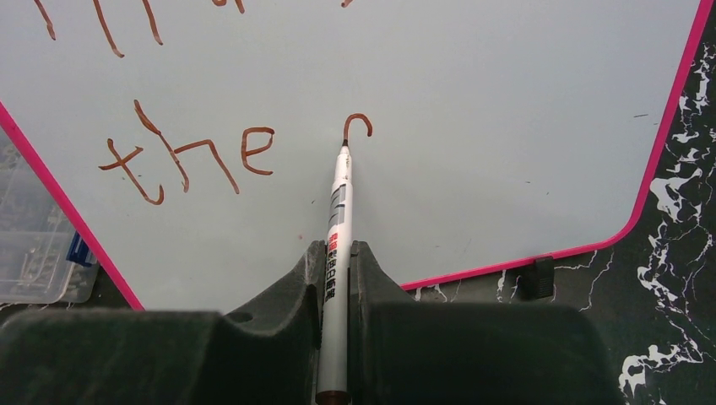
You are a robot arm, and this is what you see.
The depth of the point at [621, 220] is 25 cm.
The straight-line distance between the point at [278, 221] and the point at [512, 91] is 15 cm.
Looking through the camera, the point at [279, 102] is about 18 cm away.
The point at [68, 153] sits 18 cm from the camera.
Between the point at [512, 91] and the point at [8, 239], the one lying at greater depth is the point at [8, 239].
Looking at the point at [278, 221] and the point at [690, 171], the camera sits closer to the point at [278, 221].
